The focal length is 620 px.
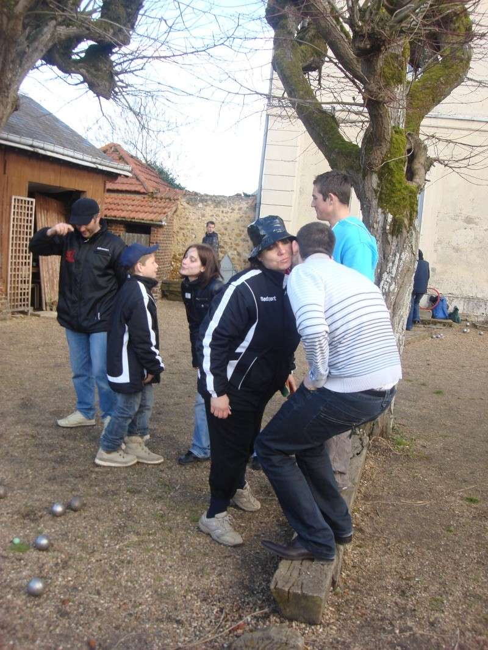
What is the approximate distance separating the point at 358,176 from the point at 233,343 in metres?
2.71

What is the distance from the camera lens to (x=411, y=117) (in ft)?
18.9

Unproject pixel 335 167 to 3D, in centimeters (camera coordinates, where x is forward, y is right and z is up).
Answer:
(572, 84, 145)

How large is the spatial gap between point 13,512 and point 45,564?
67cm

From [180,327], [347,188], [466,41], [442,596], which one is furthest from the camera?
[180,327]

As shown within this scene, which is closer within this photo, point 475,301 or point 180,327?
point 180,327

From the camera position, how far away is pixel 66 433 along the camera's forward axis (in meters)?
5.29

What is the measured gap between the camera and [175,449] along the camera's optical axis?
201 inches

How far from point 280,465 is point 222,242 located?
16101 millimetres

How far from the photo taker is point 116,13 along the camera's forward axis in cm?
921

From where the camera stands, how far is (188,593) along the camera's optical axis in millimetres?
3098

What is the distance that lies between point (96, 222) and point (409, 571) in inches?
135

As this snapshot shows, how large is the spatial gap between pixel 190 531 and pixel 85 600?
88 centimetres

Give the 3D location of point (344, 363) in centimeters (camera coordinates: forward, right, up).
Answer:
(285, 46, -18)

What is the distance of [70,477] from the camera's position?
4379 mm

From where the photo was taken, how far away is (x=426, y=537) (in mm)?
3875

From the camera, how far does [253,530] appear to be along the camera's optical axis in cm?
377

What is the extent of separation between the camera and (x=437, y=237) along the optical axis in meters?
16.4

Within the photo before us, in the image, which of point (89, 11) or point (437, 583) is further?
point (89, 11)

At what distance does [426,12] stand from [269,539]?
12.6 ft

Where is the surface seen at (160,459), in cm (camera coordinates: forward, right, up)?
(477, -64, -103)

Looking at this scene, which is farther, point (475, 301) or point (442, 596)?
point (475, 301)

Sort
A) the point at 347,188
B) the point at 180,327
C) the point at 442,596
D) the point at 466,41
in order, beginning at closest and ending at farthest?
the point at 442,596
the point at 347,188
the point at 466,41
the point at 180,327
